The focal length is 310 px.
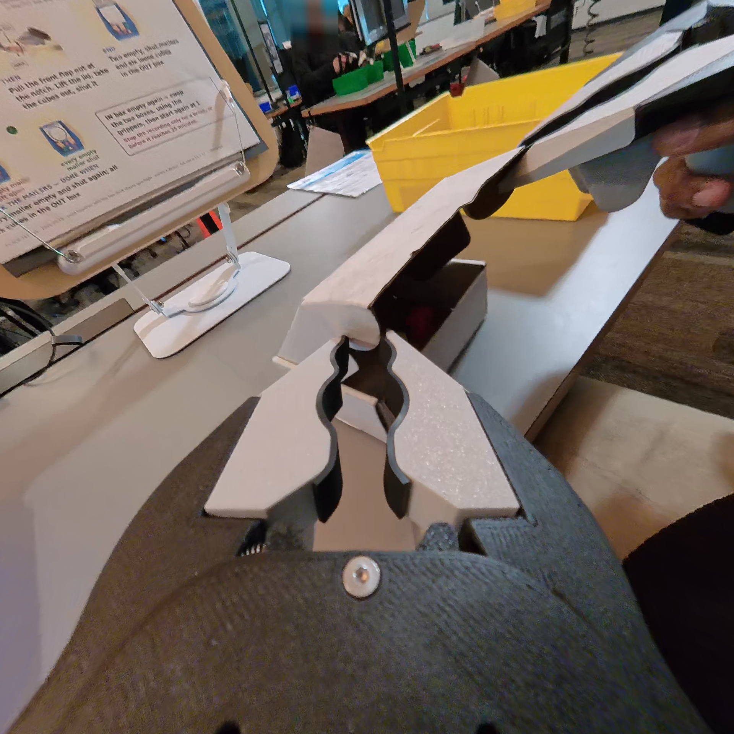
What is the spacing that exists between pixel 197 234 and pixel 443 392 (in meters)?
3.817

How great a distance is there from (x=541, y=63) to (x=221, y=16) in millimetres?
4799

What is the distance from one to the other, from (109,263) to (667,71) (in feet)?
1.426

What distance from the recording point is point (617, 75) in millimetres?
165

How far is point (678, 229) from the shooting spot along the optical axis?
0.296 metres

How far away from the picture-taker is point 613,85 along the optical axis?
0.166m

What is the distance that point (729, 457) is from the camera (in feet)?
0.738

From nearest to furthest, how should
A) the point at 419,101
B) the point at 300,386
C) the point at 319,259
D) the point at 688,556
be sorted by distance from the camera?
the point at 300,386 → the point at 688,556 → the point at 319,259 → the point at 419,101

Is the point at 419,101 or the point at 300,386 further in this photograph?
the point at 419,101

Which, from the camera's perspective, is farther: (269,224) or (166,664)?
(269,224)

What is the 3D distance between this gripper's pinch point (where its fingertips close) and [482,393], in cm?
12.0

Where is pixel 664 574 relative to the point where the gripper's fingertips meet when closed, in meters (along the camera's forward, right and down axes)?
(0.013, 0.160, 0.126)

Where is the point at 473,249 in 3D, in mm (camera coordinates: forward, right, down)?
(363, 125, -139)

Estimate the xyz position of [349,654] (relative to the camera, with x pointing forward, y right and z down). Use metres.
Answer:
(0.042, -0.002, 0.039)

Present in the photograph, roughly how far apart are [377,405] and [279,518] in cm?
12.8

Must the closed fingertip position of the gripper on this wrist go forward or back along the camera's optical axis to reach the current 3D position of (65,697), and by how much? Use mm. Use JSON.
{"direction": "back", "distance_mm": 111}

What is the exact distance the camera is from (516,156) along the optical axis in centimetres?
18.0

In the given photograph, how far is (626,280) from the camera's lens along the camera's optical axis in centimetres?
26.4

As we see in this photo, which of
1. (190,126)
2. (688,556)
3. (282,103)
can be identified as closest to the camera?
(688,556)

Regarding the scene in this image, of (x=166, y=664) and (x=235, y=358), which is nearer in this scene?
(x=166, y=664)

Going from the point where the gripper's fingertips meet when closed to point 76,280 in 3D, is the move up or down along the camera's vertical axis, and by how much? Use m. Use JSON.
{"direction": "up", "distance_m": 0.069}

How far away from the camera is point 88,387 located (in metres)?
0.396

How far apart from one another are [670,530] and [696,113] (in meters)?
0.226

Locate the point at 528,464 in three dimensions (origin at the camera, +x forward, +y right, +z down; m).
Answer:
(0.074, 0.039, 0.024)

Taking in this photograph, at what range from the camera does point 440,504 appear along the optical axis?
66 mm

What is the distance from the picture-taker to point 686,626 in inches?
5.55

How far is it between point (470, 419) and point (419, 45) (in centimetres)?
632.1
